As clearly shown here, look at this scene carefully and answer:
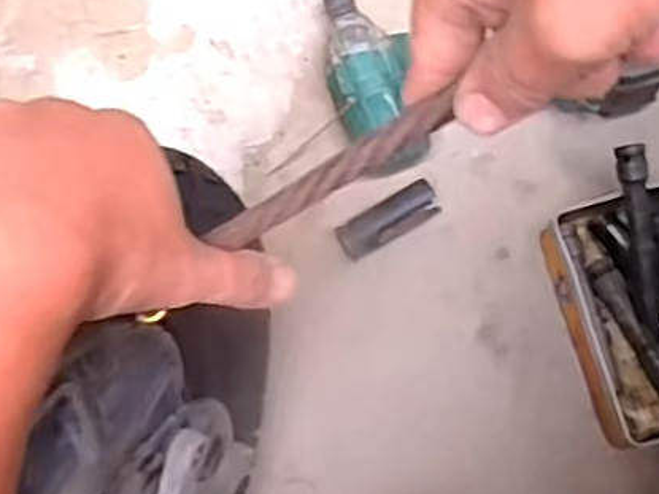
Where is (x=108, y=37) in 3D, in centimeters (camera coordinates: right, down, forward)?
(-17.3, -16.6, 72.1)

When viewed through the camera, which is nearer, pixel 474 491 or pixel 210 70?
pixel 474 491

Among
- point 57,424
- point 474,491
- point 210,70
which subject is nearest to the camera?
point 57,424

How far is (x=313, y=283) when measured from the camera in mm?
661

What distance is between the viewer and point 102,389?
428mm

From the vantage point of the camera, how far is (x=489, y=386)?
2.133 feet

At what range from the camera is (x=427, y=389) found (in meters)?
0.65

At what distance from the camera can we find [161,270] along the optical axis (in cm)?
30.8

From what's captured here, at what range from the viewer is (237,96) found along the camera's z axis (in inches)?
27.74

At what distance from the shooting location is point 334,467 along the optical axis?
640mm

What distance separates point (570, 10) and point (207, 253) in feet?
0.56

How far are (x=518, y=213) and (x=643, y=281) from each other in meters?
0.11

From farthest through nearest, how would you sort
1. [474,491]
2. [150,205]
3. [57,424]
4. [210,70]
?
[210,70] → [474,491] → [57,424] → [150,205]

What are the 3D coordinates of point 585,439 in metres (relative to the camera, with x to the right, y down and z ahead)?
(0.183, 0.137, 0.638)

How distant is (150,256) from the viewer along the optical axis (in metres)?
0.30

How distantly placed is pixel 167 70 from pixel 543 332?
0.35m

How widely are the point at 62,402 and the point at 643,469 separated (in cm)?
42.1

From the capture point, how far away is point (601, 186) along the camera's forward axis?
2.246 ft

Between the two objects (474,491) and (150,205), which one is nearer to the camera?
(150,205)

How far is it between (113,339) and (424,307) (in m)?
0.29

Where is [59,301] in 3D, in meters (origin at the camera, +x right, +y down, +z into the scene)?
(-0.075, 0.015, 0.260)

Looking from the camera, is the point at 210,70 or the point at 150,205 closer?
the point at 150,205

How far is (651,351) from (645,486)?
0.10 metres
